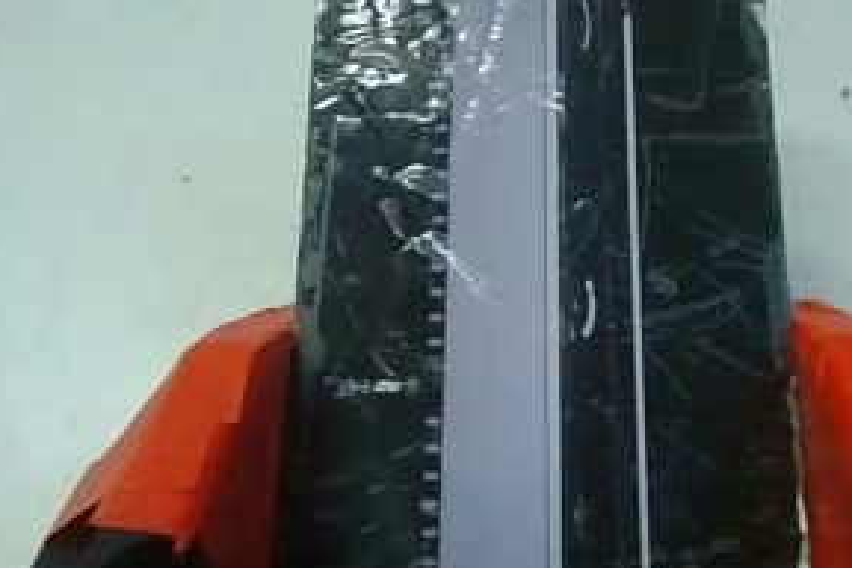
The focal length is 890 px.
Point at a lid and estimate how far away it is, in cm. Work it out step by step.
Pixel: (542, 303)
Edges: (299, 279), (784, 271)
Size in the image = sqrt((784 - 299)^2 + (279 - 271)^2) = 485 px
Physical size ≈ 6.4 cm
Depth = focal length * physical size / size in the image = 890 * 6.4 / 485 = 11.7 cm
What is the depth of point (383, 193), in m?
0.120
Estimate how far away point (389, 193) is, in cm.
12.0
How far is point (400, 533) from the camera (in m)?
0.107
